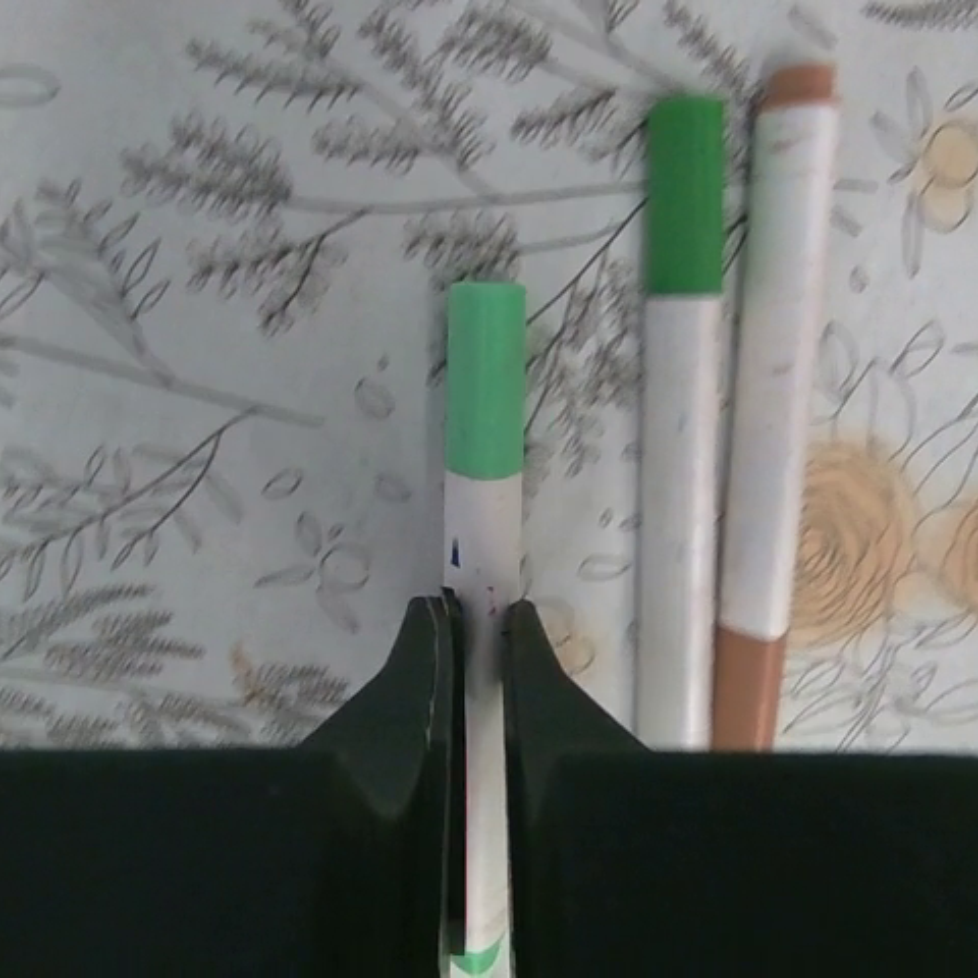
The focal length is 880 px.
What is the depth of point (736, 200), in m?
0.144
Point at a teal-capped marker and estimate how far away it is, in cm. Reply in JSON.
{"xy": [483, 306], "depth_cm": 13.6}
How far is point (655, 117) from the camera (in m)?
0.137
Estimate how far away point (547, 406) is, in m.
0.148
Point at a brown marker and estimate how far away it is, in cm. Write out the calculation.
Pixel: (795, 113)
Edge pixels: (734, 404), (807, 410)
Span in pixels = sqrt((807 - 734)**2 + (410 - 404)**2) = 73 px
Physical span ~ 1.2 cm
Distance from the camera = focal length * physical span / span in pixels = 880 * 1.2 / 73 = 14.5 cm
